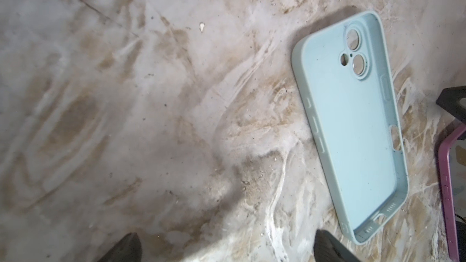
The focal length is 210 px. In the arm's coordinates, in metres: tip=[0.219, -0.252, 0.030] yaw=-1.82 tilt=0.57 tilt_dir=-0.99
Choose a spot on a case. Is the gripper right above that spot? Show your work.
Case: pixel (351, 126)
Where the gripper would land: (209, 223)
Offset right in the image: about 0.110 m
Offset up in the image: about 0.049 m
Image right, in the arm's axes = (cos(yaw), sin(yaw)) = (cos(-1.82), sin(-1.82)) = (-0.247, -0.969)
Image up, in the arm's axes = (-sin(yaw), cos(yaw)) = (0.969, -0.247)
Move = offset right * image right + offset up * image up = 0.110 * (-0.247, -0.969) + 0.049 * (0.969, -0.247) = (0.020, -0.119) m
Goal = tip + move = (0.219, -0.252) + (0.020, -0.119) = (0.239, -0.371) m
Length of the move = sqrt(0.020^2 + (-0.119)^2) = 0.121 m
Lined up (within 0.02 m)? 0.121 >= 0.02, so no
